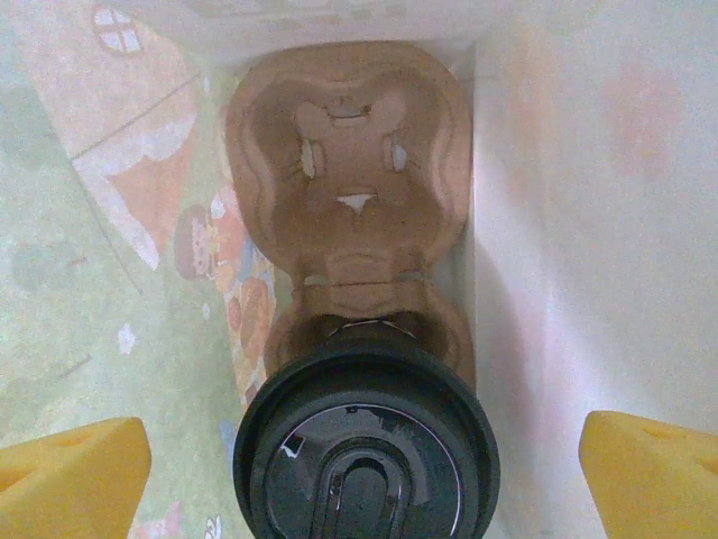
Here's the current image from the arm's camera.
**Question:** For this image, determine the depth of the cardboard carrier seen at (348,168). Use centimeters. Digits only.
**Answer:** 24.3

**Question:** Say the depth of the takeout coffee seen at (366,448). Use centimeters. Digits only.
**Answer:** 13.2

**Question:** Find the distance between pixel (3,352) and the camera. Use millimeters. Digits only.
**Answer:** 74

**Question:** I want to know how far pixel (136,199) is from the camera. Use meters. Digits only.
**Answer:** 0.118

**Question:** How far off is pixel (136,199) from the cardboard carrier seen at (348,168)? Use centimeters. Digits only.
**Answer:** 14.2

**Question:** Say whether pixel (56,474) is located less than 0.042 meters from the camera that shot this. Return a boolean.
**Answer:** False

